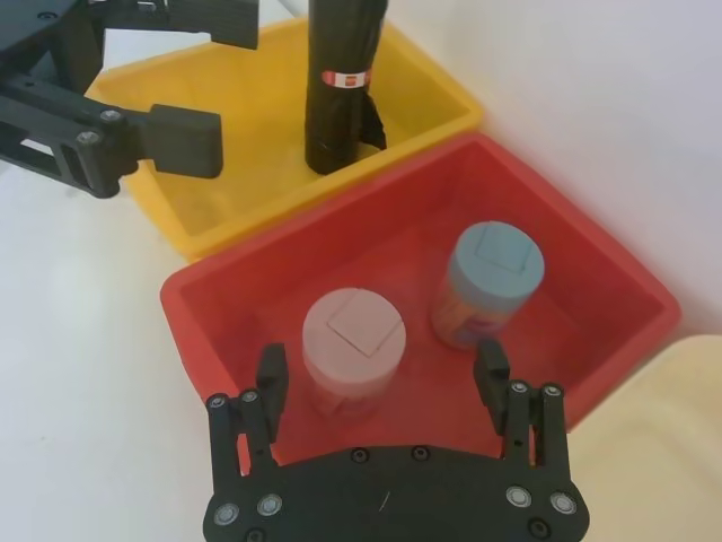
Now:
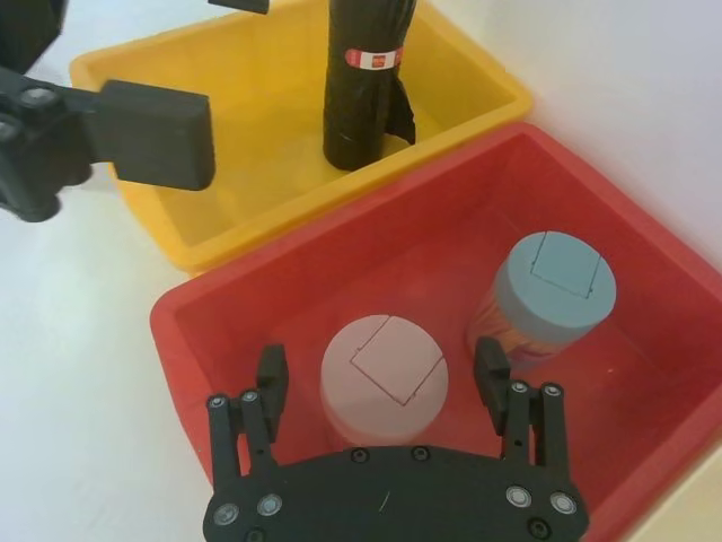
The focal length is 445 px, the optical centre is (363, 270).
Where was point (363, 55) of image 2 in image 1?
[337, 76]
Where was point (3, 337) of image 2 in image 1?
[23, 321]
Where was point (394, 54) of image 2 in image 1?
[364, 75]
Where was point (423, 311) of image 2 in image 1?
[393, 294]
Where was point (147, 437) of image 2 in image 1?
[153, 404]
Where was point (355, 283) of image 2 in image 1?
[334, 272]
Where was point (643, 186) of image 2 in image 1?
[575, 185]
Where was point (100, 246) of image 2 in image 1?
[107, 242]
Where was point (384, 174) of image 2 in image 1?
[355, 176]
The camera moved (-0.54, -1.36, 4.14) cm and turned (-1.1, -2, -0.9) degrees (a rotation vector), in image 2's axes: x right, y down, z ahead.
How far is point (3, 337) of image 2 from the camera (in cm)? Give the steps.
Match in image 1: (23, 321)
Lens distortion: small
Corrected for the turn = (23, 321) rotated by (1.1, 2, 0.9) degrees = (47, 306)
Disparity in x = 47 − 3 = 44 px
Pixels from centre = 47 − 363 = -316 px
Depth = (focal length × move right − pixels from centre × move ahead) ÷ disparity = (445 × (-0.54) − (-316) × 4.14) ÷ 44 = (-240.3 − (-1308.24)) ÷ 44 = 1067.94 ÷ 44 = 24.3 cm
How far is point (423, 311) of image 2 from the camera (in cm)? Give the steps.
Match in image 1: (393, 294)
Lens distortion: small
Corrected for the turn = (393, 294) rotated by (1.1, 2, 0.9) degrees = (408, 286)
Disparity in y = 286 − 311 = -25 px
Pixels from centre = 286 − 270 = 16 px
Depth = (focal length × move down − pixels from centre × move ahead) ÷ disparity = (445 × (-1.36) − 16 × 4.14) ÷ (-25) = (-605.2 − 66.24) ÷ (-25) = -671.44 ÷ (-25) = 26.9 cm
